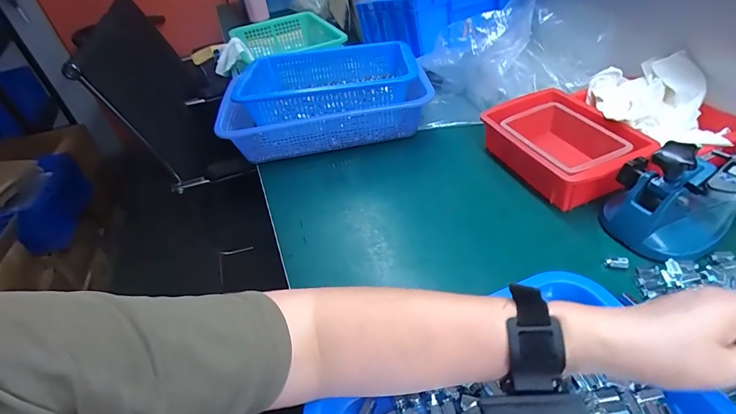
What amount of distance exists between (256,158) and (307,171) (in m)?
0.092

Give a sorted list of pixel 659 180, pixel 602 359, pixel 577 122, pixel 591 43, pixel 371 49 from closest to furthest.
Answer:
1. pixel 602 359
2. pixel 659 180
3. pixel 577 122
4. pixel 591 43
5. pixel 371 49

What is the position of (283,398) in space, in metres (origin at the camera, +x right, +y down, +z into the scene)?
(-0.065, 0.148, 0.303)

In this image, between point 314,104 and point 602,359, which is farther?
point 314,104

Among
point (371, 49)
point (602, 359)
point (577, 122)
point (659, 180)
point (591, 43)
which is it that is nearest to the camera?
point (602, 359)

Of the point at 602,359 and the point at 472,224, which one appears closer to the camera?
the point at 602,359

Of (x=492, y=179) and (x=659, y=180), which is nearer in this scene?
(x=659, y=180)

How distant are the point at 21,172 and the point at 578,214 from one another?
1.667 m

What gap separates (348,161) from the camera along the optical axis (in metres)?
0.673

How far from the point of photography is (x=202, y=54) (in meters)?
1.141

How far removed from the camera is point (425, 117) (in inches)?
27.87

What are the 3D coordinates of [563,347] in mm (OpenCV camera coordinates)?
(130, 93, 260)

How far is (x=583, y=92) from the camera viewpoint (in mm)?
614

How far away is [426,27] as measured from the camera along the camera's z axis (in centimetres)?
75.7

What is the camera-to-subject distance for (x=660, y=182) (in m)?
0.422

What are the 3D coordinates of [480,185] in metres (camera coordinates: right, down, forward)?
(0.167, -0.032, 0.581)

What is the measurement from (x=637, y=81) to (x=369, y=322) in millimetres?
574

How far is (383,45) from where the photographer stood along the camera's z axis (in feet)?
2.553

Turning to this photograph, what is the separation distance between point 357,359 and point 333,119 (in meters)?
0.421

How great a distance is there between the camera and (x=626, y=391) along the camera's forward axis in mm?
328

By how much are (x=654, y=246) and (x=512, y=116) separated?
256 millimetres

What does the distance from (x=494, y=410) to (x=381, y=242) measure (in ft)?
0.861

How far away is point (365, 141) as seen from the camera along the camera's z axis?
2.231 feet
